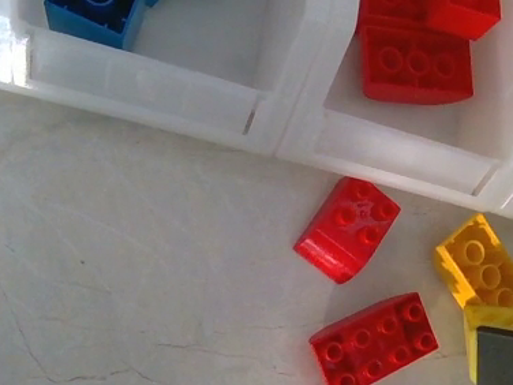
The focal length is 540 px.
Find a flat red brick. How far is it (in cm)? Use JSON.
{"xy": [374, 344], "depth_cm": 26.4}
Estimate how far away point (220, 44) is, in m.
0.268
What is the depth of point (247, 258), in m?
0.267
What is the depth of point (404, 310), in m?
0.268
